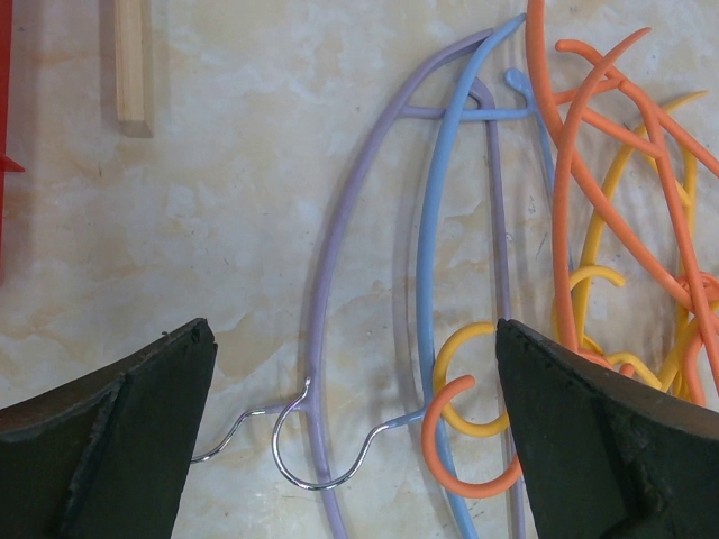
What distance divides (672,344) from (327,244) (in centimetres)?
23.3

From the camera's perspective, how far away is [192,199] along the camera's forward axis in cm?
24.5

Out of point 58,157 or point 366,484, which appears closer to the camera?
point 58,157

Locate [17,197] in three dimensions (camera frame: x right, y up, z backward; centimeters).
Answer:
(-16.2, 3.4, -22.6)

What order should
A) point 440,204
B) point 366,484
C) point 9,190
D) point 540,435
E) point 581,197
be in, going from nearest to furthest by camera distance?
point 540,435 → point 9,190 → point 366,484 → point 440,204 → point 581,197

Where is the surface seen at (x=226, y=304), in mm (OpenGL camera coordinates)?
(-68, -18, -246)

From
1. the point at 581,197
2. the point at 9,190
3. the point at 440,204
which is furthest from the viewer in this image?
the point at 581,197

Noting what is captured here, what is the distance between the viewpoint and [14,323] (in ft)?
0.726

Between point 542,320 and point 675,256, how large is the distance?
110mm

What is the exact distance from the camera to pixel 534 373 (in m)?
0.118

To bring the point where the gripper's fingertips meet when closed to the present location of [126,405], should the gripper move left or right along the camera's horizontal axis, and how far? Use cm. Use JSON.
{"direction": "left", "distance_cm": 4.3}

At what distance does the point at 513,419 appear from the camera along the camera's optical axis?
0.132 metres

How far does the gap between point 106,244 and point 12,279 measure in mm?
43

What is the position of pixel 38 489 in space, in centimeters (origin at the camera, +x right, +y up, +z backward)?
(-4.5, -3.1, -6.6)

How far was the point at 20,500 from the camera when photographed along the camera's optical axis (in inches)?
2.46

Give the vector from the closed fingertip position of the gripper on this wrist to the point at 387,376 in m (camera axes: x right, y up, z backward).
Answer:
(0.017, -0.039, -0.115)

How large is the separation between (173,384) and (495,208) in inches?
8.72

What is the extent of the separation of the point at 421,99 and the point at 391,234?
0.081m

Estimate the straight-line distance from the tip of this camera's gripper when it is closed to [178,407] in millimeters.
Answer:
55

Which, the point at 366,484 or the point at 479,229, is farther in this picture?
the point at 479,229

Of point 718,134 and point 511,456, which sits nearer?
point 511,456

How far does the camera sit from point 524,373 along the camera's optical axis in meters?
0.125

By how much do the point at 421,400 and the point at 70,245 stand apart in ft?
0.644

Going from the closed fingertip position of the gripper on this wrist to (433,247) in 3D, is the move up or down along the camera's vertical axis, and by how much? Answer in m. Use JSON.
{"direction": "up", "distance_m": 0.031}

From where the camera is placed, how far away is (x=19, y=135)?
22.7 cm

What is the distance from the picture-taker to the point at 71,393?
88mm

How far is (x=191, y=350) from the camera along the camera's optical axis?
12.7cm
